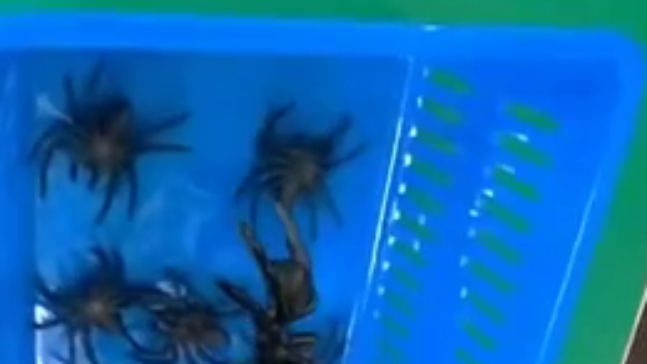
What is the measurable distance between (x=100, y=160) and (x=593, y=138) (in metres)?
0.095

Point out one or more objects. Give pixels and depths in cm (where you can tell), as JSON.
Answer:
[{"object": "blue tray", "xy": [496, 178], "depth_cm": 17.2}, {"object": "black spider", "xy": [277, 282]}]

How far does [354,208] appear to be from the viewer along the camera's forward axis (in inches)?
7.83

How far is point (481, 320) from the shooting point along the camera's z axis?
176 millimetres

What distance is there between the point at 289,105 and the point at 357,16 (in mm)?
25

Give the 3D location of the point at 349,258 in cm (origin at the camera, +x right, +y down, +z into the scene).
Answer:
(0.6, 1.9, 20.4)

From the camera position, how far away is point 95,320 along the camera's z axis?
18.0 cm

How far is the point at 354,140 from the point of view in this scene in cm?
19.2

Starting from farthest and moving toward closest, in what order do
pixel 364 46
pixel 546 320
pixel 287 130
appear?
pixel 287 130 > pixel 546 320 > pixel 364 46

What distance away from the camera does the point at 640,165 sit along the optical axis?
23.8cm

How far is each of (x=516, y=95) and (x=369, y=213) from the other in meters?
0.050

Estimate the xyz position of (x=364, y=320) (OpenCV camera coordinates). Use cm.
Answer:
(1.0, 3.6, 21.1)

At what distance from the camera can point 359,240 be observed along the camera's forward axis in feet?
0.666

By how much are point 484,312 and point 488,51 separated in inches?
2.55

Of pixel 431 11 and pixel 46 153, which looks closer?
pixel 46 153

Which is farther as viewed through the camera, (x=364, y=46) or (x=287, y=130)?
(x=287, y=130)

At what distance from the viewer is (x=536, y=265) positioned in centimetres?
16.2

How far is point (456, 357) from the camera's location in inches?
7.24
